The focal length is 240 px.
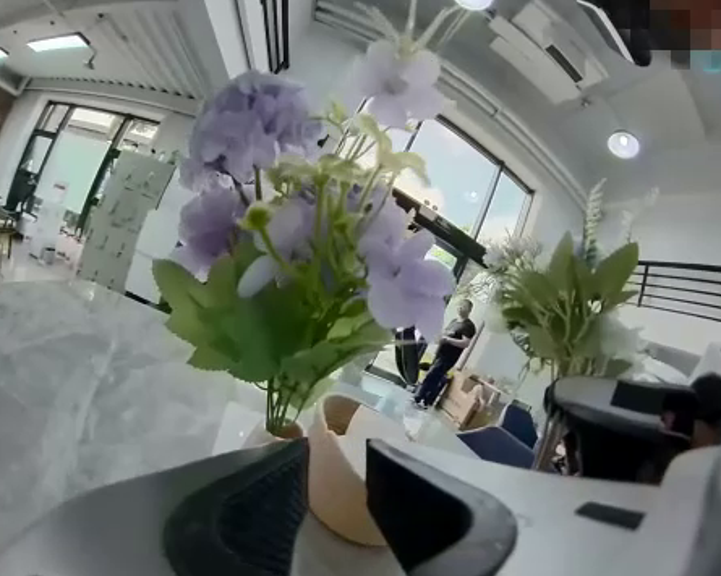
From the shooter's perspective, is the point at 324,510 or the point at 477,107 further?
the point at 477,107

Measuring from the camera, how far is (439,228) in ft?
11.492

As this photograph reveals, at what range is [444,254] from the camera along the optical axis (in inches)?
140.74

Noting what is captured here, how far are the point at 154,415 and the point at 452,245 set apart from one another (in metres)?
3.809

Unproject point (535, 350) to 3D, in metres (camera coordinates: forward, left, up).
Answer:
(0.189, -0.155, -0.051)

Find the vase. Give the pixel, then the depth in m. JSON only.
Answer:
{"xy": [342, 502], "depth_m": 0.188}

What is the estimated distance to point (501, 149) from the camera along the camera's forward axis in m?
3.584

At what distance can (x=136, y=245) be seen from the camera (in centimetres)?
200.9

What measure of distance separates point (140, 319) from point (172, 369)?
211 millimetres

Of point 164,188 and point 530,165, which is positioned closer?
point 164,188

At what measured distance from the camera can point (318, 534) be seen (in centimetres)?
16.6

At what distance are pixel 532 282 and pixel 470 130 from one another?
451.4 cm

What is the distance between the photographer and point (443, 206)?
3525 millimetres

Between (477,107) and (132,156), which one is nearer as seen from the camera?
(132,156)

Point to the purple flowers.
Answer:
[294, 228]

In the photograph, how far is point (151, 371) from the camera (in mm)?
278

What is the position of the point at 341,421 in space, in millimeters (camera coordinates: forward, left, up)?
(296, 24, -178)

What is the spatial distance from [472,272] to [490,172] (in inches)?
68.24

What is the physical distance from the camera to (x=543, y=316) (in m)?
0.183
